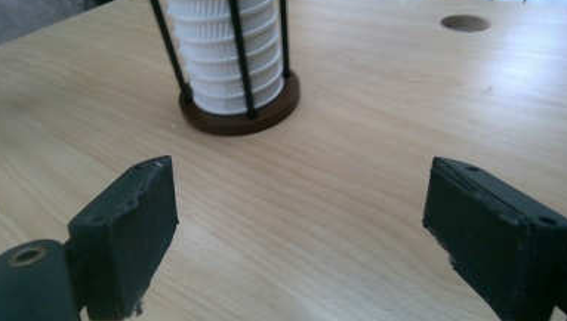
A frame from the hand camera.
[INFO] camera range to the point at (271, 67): 25 cm
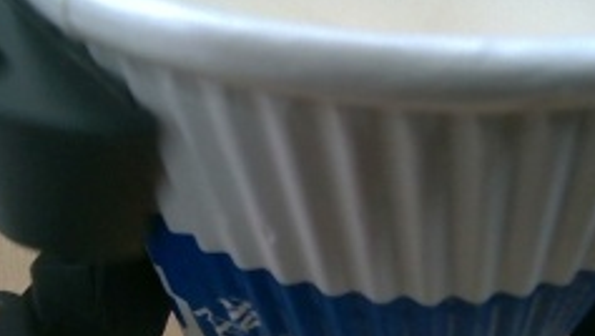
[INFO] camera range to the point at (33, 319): 6 cm
